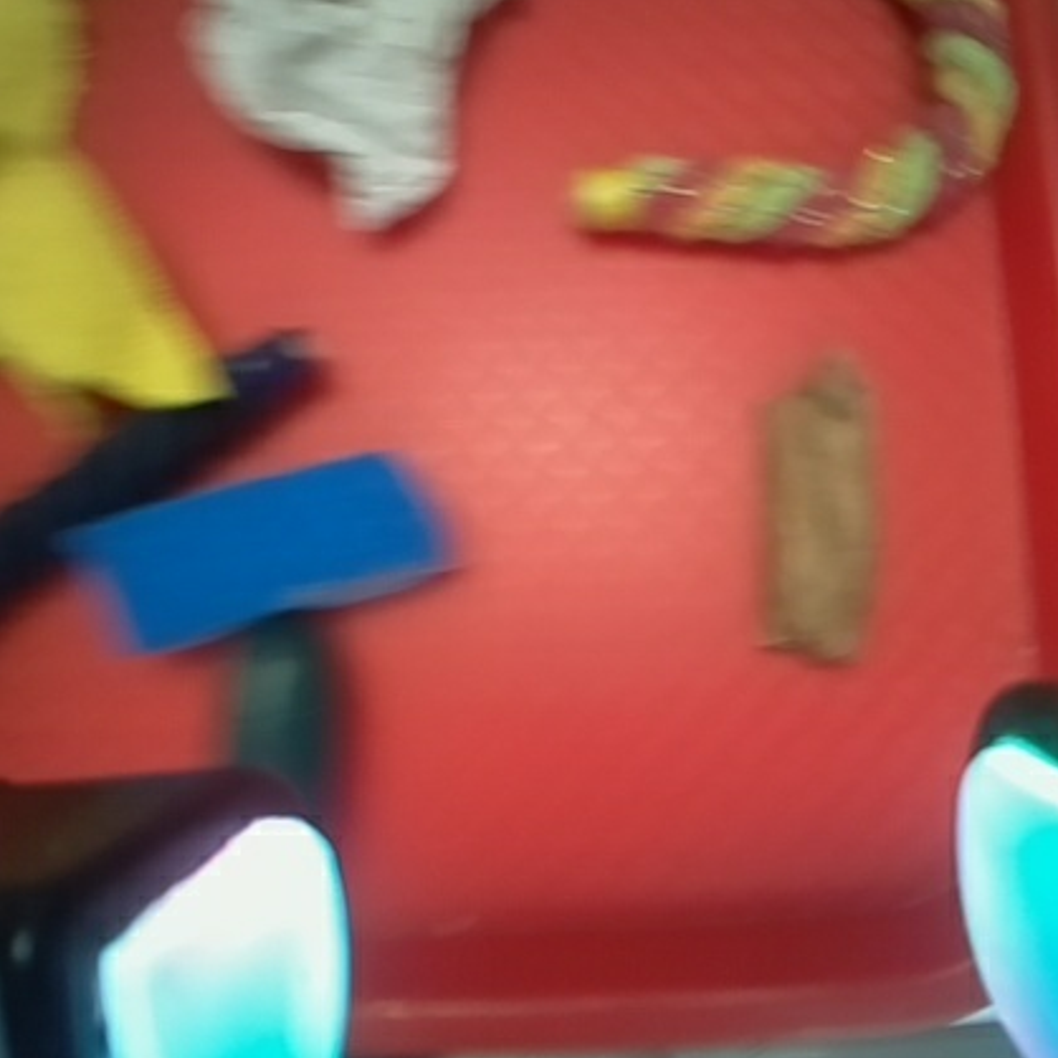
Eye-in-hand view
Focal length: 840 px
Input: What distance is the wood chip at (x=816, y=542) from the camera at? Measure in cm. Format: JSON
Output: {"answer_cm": 18}
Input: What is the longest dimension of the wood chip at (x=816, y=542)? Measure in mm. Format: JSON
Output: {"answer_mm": 67}
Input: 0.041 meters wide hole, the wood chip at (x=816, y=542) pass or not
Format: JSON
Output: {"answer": true}
